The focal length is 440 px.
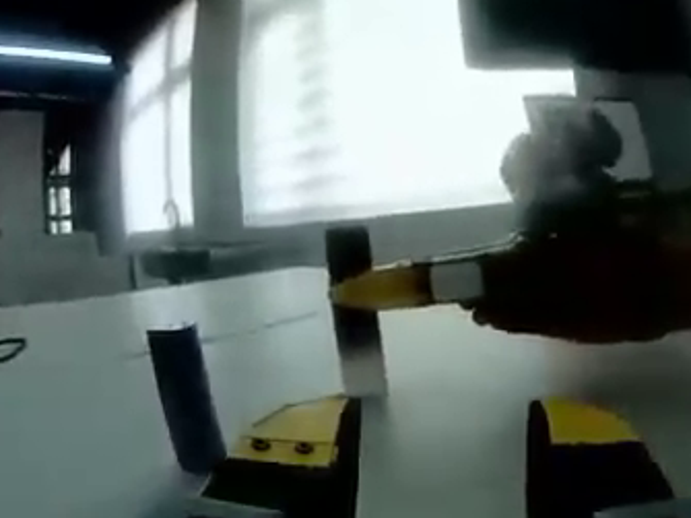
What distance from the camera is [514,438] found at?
21.4 cm

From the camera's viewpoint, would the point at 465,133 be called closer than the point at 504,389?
No

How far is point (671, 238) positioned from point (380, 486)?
0.21 metres

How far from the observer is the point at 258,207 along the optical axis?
227.3 cm

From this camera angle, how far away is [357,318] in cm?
29.6

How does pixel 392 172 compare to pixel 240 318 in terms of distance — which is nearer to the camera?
pixel 240 318

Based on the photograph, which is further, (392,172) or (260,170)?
(260,170)

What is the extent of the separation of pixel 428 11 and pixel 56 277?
1.58 meters

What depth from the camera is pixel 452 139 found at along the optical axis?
143.2cm

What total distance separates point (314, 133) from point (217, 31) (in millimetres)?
1350

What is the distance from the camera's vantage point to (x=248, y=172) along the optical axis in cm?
232.4

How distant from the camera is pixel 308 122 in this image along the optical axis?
1948 mm

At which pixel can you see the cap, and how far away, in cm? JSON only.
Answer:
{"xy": [184, 393], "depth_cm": 20.7}

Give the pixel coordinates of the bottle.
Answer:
(353,314)

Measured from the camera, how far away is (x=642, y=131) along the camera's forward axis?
3.154 ft

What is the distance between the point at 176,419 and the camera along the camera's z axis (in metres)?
0.21

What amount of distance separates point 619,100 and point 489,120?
18.13 inches

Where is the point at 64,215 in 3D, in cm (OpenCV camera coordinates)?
(-346.4, -41.5, 452.3)

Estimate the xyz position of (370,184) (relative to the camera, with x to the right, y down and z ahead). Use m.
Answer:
(0.096, -0.295, 1.719)
